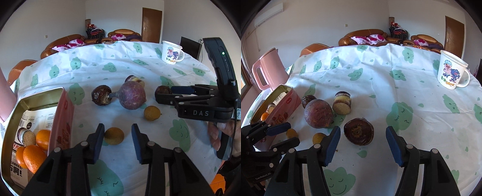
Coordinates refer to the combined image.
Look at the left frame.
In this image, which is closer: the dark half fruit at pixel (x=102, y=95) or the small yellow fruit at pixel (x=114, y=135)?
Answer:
The small yellow fruit, it seems.
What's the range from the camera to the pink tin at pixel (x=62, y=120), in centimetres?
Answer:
The camera is 11.4 cm from the pink tin at pixel (x=62, y=120).
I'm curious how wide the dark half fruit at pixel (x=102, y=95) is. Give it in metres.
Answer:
Close to 0.029 m.
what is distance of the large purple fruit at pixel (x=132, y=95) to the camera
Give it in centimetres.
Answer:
Maybe 13.6 cm.
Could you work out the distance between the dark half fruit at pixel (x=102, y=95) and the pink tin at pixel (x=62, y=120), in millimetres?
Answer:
I get 77 mm.
